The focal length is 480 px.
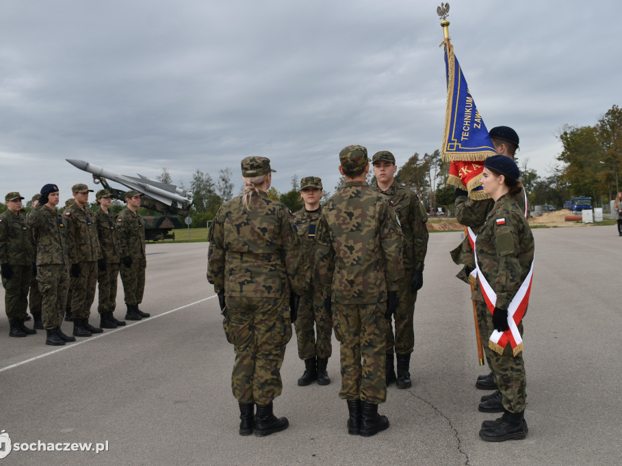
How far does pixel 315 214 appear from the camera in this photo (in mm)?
4918

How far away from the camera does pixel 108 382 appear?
15.9 feet

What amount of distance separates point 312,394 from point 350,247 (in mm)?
1617

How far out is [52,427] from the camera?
3.81 m

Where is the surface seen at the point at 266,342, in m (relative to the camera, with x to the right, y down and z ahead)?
(-0.34, 0.83, 3.64)

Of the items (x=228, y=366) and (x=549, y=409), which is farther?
(x=228, y=366)

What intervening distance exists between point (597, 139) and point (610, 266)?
148 ft

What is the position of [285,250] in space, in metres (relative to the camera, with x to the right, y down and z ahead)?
(-0.20, 0.14, 3.77)

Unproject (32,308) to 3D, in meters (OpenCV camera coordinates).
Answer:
(-4.49, 1.22, 7.82)

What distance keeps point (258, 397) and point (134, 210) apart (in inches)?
221

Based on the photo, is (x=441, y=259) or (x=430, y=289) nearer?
(x=430, y=289)

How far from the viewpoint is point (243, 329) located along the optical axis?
12.1ft

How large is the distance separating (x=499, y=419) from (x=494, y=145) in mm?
2387

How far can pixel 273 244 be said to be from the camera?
146 inches

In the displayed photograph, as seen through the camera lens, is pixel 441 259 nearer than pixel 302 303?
No

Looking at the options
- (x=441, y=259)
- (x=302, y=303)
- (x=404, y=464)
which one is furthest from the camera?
(x=441, y=259)

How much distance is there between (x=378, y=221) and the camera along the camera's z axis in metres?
3.53

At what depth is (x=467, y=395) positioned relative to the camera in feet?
13.6

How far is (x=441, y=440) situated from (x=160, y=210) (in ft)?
103

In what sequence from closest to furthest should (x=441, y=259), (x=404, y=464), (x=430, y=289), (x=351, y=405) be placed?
(x=404, y=464) < (x=351, y=405) < (x=430, y=289) < (x=441, y=259)

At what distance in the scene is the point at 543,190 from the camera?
76.2 metres

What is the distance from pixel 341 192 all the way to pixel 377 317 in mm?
977

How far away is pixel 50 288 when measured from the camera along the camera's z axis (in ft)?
21.2
